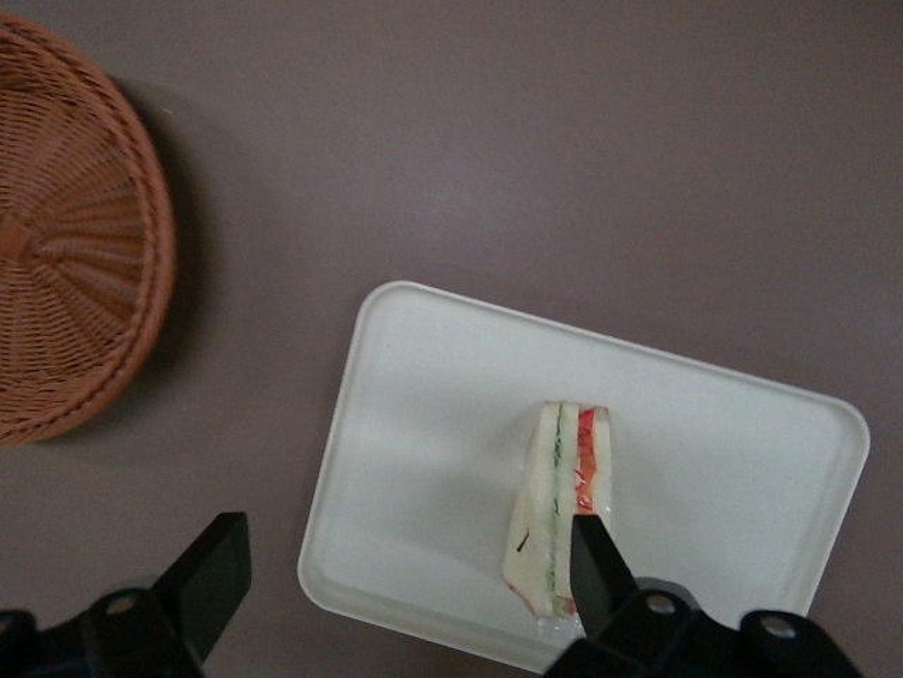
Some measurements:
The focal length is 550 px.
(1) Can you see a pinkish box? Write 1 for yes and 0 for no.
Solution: 0
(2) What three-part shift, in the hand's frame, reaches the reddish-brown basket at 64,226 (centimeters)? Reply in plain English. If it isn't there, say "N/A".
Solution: The reddish-brown basket at 64,226 is 27.7 cm left, 10.0 cm up and 26.2 cm forward.
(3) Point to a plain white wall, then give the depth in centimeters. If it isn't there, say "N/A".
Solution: N/A
